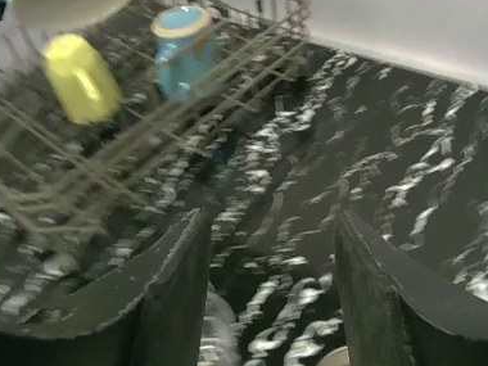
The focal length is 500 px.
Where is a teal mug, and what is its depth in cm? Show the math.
Location: (183, 46)
Edges: (182, 7), (191, 100)
Apparent size = sqrt((191 - 182)^2 + (100 - 7)^2) = 93 px
True size ≈ 13.5 cm
Distance = focal length * true size / apparent size = 500 * 13.5 / 93 = 72.6 cm
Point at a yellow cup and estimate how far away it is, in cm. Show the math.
Location: (82, 77)
Edges: (55, 92), (107, 65)
Apparent size = sqrt((107 - 55)^2 + (92 - 65)^2) = 59 px
True size ≈ 8.3 cm
Distance = focal length * true size / apparent size = 500 * 8.3 / 59 = 70.3 cm
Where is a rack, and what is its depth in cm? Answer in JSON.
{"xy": [247, 55], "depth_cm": 87.0}
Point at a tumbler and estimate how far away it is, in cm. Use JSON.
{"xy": [211, 347], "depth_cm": 53.6}
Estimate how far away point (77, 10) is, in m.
0.32
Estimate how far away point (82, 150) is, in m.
0.77
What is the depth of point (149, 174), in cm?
72.5
